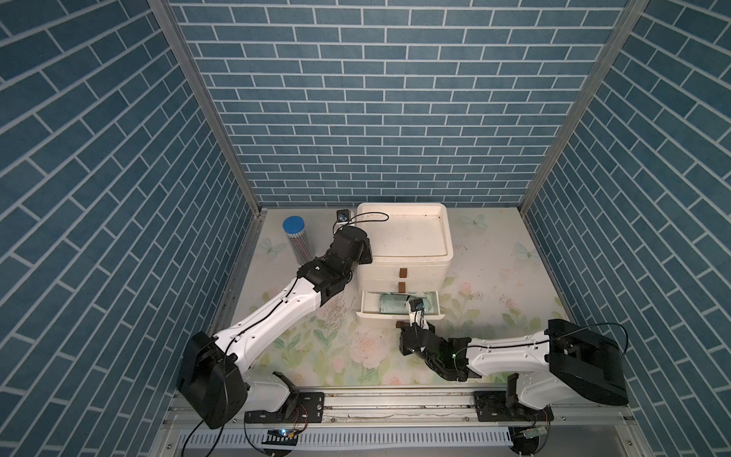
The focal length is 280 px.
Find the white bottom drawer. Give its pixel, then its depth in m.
(371, 304), 0.942 m
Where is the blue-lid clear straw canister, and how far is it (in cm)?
(294, 225), 90.3 cm
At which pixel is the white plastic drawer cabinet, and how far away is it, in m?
(411, 242), 0.814 m
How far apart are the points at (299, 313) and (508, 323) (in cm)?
70.7
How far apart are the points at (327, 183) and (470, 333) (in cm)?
78.5
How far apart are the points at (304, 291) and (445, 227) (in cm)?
46.1
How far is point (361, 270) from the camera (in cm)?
79.5
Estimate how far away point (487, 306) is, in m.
0.947
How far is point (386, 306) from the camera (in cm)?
90.1
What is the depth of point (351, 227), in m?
0.625
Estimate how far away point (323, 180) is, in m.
1.161
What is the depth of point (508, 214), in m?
1.239
